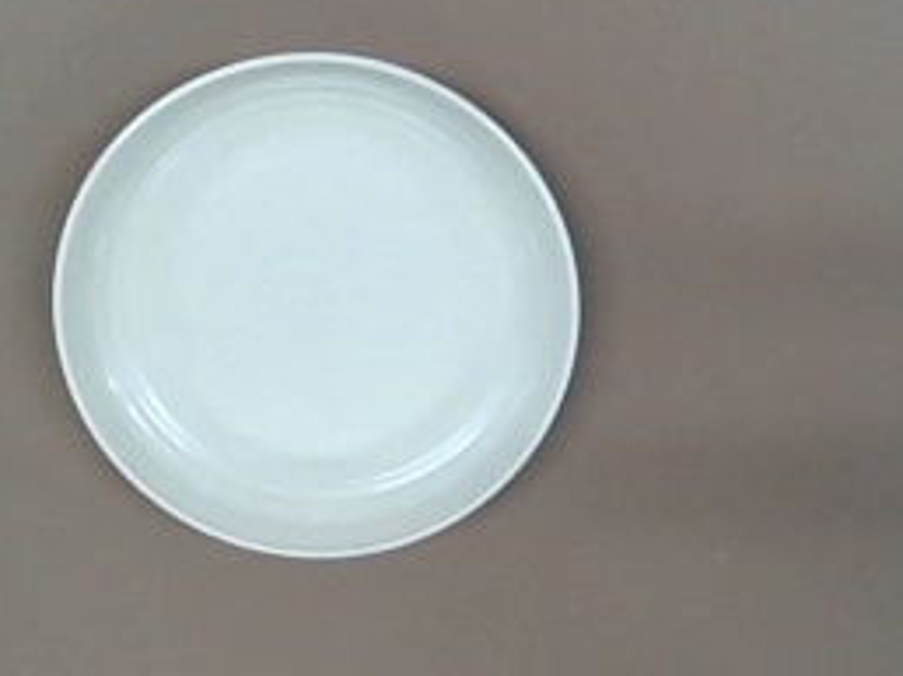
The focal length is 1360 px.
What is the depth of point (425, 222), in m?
0.524
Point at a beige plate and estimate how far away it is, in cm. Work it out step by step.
Pixel: (316, 302)
Endpoints: (133, 121), (500, 488)
Size in the image = √((500 − 133)² + (488 − 121)²) = 519 px
Actual size ≈ 19.9 cm
Distance = focal length × actual size ÷ size in the image = 1360 × 19.9 ÷ 519 = 52.1 cm
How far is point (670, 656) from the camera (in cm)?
57.7
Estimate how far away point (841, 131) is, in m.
0.518
